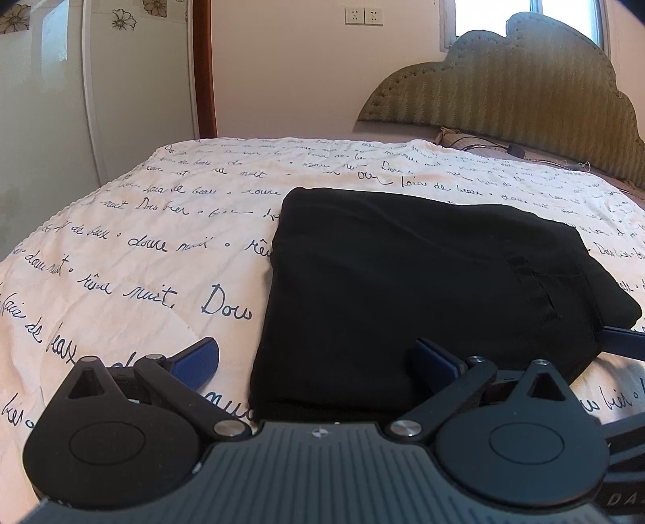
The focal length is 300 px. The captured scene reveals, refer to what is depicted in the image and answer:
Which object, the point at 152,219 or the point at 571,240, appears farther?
the point at 152,219

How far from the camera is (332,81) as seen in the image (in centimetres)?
122.4

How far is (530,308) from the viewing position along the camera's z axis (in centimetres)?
15.4

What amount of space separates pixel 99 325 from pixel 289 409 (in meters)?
0.148

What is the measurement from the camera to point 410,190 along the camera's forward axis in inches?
14.56

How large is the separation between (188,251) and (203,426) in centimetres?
20.8

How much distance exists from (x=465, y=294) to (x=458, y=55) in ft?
4.794

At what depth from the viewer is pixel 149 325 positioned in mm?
174

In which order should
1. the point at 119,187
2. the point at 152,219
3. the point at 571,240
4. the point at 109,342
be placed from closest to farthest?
the point at 109,342 < the point at 571,240 < the point at 152,219 < the point at 119,187

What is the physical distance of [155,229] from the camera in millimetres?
276

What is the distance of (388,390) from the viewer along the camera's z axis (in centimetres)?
12.1

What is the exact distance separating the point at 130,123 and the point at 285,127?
77.9cm

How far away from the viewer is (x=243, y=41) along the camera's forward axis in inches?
44.64

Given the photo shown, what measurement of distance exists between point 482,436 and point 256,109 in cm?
158.5

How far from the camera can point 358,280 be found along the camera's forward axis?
17.8 cm

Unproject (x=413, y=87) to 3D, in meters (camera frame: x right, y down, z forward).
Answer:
(0.444, -0.864, 1.162)

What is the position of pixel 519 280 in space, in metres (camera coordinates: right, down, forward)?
(0.142, 0.004, 0.179)

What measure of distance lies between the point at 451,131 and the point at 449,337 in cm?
137.2

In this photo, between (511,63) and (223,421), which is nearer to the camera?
(223,421)

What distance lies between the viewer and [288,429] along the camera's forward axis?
6.1 cm

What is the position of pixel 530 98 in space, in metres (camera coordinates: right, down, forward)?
(1.068, -0.881, 1.042)

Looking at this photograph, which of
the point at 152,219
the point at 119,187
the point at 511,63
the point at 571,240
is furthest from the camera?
the point at 511,63

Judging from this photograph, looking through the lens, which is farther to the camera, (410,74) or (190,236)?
(410,74)
